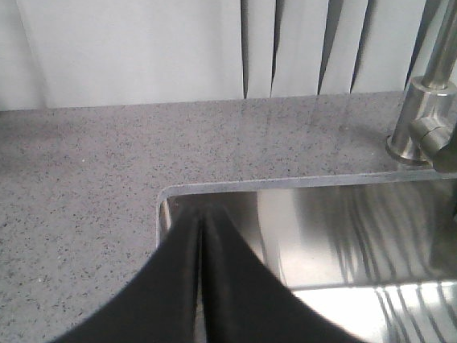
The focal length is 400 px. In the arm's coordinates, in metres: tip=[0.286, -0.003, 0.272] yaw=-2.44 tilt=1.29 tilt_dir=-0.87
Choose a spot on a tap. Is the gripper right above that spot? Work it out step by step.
Tap: pixel (424, 138)
Going straight down, the gripper lands: below the picture
Gap right in the picture ≈ 0.238 m
Gap up in the picture ≈ 0.251 m
Picture right, in the arm's axes = (cos(yaw), sin(yaw)) = (cos(-2.44), sin(-2.44)) = (-0.764, -0.645)
Picture up, in the arm's axes = (-sin(yaw), cos(yaw)) = (0.645, -0.764)
Move = gap right × picture right + gap up × picture up = 0.238 × (-0.764, -0.645) + 0.251 × (0.645, -0.764) = (-0.020, -0.345) m
Target = tip + move = (0.286, -0.003) + (-0.020, -0.345) = (0.266, -0.348) m
Length of the move = √((-0.020)² + (-0.345)²) = 0.346 m
Lined up (within 0.02 m)? 0.346 ≥ 0.02, so no
